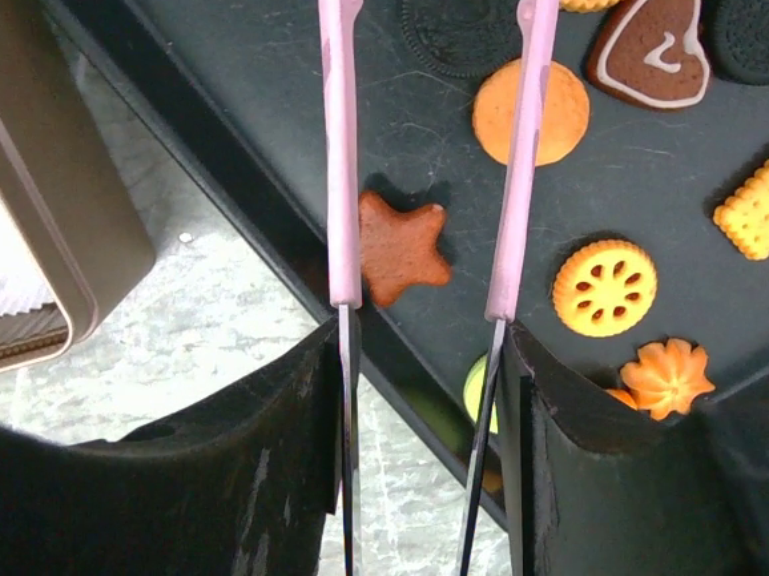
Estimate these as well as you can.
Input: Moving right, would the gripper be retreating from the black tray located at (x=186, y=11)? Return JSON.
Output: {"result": true}
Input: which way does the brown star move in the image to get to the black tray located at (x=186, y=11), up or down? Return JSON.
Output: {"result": "up"}
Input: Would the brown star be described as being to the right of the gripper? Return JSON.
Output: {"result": false}
